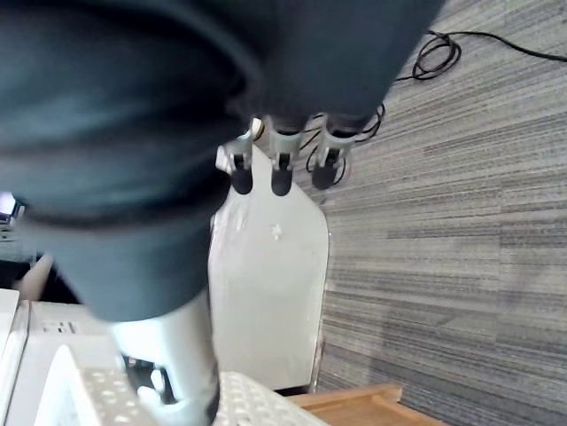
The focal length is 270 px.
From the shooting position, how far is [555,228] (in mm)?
458

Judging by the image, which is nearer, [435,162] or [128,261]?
[128,261]

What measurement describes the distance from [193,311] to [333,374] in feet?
2.426

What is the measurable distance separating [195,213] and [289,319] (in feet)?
2.146

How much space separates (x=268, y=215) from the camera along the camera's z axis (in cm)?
65.6

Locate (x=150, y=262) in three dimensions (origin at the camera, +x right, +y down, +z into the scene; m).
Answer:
(-0.030, 0.009, 0.064)

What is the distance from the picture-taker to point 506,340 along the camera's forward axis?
1.553 feet

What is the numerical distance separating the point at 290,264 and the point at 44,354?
1.586ft

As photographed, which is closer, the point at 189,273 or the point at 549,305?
the point at 189,273

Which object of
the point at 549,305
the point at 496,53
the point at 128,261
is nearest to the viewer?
the point at 128,261

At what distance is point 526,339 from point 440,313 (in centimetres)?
13.7

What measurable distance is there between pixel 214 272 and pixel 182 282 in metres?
0.486

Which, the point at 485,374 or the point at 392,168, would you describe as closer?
the point at 485,374

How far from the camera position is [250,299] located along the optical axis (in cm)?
59.6

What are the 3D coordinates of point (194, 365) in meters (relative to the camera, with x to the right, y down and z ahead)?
(-0.026, 0.046, 0.088)

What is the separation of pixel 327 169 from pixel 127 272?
113 millimetres

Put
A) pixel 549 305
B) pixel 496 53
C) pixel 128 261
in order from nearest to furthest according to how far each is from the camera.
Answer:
pixel 128 261 → pixel 549 305 → pixel 496 53

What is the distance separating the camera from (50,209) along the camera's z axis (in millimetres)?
55

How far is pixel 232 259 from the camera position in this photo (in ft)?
1.880

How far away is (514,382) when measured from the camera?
44.8cm

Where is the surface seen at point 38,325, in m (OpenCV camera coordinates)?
(-0.357, 0.154, 0.409)

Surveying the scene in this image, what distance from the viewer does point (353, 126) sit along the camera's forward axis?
0.333 ft

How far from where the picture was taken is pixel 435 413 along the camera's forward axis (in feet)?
1.675
